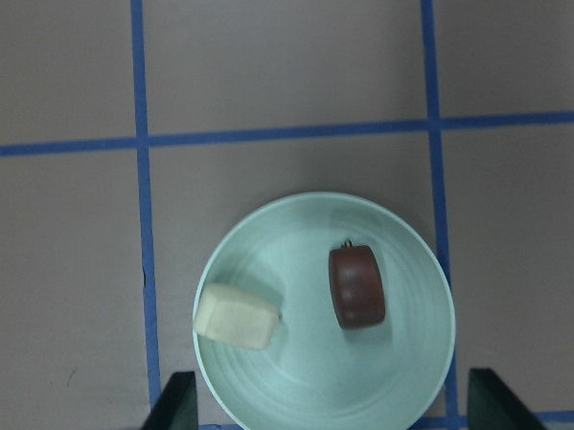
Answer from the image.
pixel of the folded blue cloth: not visible
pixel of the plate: (320, 391)
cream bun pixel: (237, 318)
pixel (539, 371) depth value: 0.36 m
